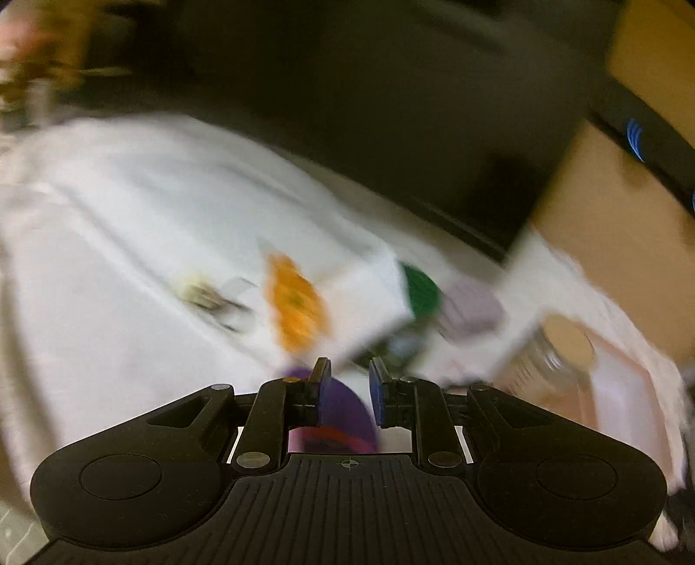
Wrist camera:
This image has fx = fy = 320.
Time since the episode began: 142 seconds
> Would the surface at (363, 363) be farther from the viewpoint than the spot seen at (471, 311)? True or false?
false
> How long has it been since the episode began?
It has been 142 seconds since the episode began.
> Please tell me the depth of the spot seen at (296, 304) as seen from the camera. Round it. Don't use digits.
twenty-one centimetres
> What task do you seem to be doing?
I seem to be reaching toward a group of small objects on a white cloth, perhaps to pick one up.
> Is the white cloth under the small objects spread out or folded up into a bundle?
The white cloth is spread out over the surface.
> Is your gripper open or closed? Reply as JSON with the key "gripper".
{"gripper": "open"}
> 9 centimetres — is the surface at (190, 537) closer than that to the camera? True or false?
true
